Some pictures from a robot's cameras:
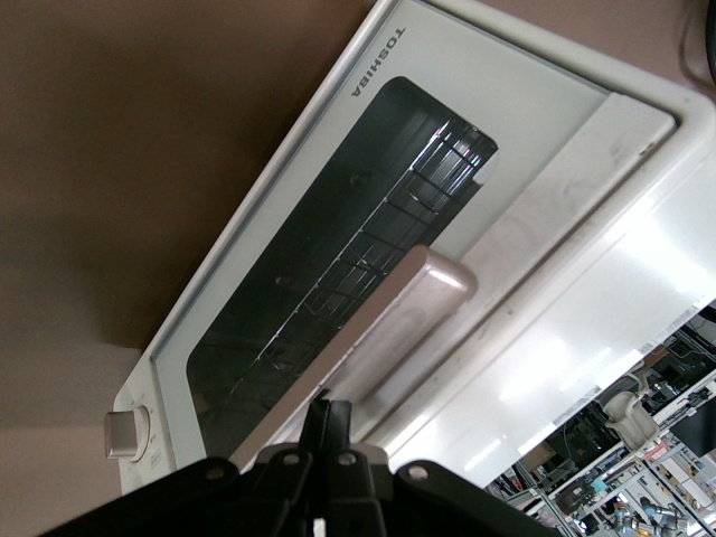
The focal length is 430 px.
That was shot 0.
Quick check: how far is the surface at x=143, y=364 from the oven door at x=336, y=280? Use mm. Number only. 186
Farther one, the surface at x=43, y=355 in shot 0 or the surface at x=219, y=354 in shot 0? surface at x=43, y=355 in shot 0
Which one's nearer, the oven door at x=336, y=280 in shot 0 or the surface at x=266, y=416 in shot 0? surface at x=266, y=416 in shot 0
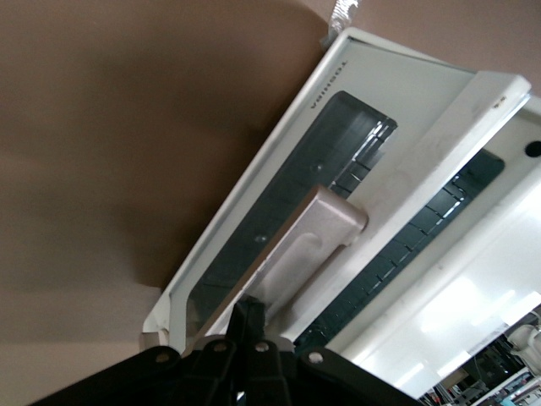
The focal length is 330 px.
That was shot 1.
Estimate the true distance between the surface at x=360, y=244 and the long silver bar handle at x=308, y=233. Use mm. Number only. 24
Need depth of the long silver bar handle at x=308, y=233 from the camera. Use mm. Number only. 139
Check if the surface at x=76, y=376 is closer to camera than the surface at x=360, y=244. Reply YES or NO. NO
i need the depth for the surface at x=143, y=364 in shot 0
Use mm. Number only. 313
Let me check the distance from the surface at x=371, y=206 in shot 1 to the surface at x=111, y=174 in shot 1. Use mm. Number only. 218
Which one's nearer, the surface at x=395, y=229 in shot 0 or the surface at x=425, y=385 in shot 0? surface at x=425, y=385 in shot 0
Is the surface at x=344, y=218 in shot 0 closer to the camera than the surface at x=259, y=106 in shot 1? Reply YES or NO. YES
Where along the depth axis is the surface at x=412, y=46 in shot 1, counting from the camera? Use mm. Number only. 318
